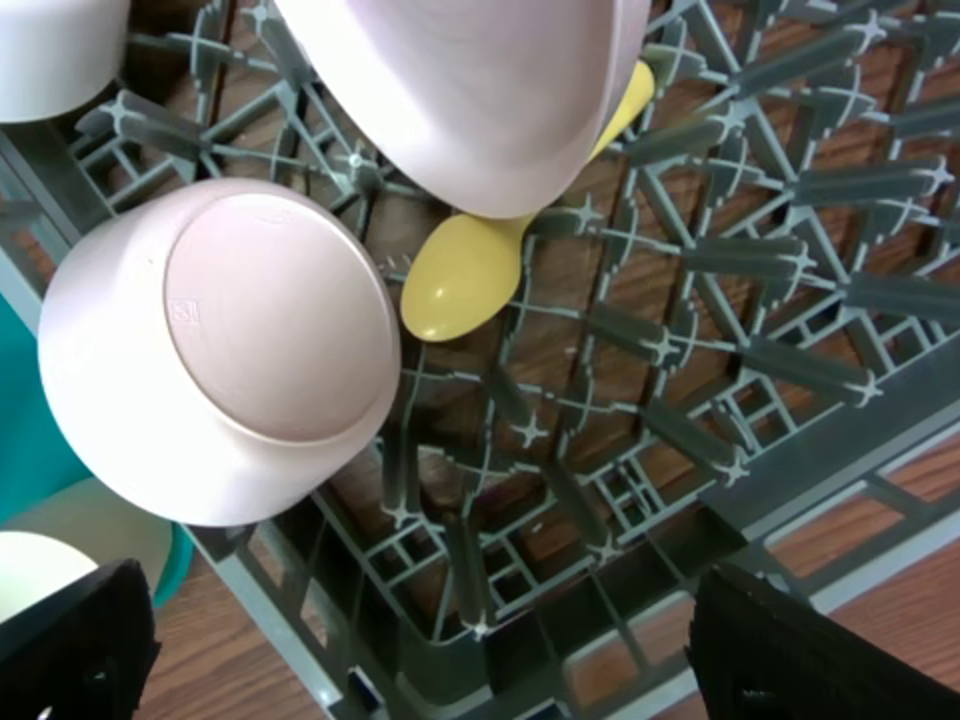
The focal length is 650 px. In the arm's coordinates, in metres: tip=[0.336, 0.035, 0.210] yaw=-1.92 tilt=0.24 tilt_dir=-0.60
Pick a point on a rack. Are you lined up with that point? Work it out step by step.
Rack: at (827, 301)
Spot straight below the gripper: (398, 382)
Offset right in the picture ≈ 0.200 m
Offset up in the picture ≈ 0.022 m
Picture right, in the arm's axes = (cos(yaw), sin(yaw)) = (cos(-1.92), sin(-1.92)) = (-0.342, -0.940)
Picture up, in the arm's axes = (-sin(yaw), cos(yaw)) = (0.940, -0.342)
Move = offset right × picture right + offset up × picture up = 0.200 × (-0.342, -0.940) + 0.022 × (0.940, -0.342) = (-0.048, -0.196) m
Goal = tip + move = (0.336, 0.035) + (-0.048, -0.196) = (0.288, -0.161) m
Length of the move = √((-0.048)² + (-0.196)²) = 0.202 m
Lined up (within 0.02 m)? 0.202 ≥ 0.02, so no
